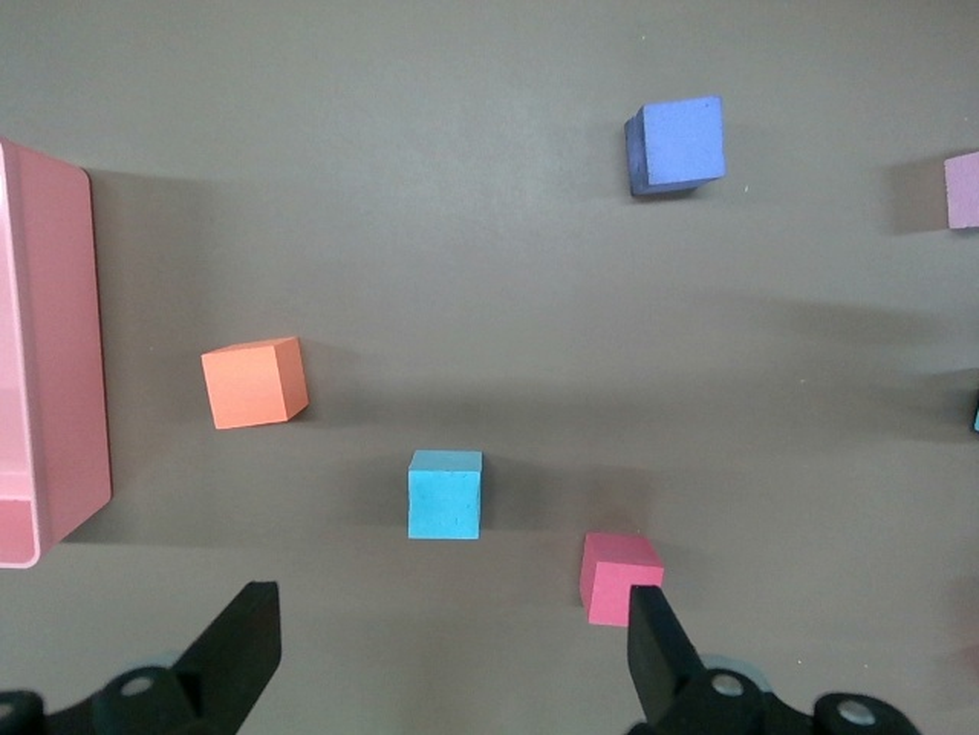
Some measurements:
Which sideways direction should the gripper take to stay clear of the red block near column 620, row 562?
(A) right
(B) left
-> (B)
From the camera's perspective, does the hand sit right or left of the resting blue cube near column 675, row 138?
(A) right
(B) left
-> (B)
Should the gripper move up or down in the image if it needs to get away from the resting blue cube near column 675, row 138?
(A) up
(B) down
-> (B)
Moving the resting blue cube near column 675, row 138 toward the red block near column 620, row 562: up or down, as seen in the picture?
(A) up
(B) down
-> (B)
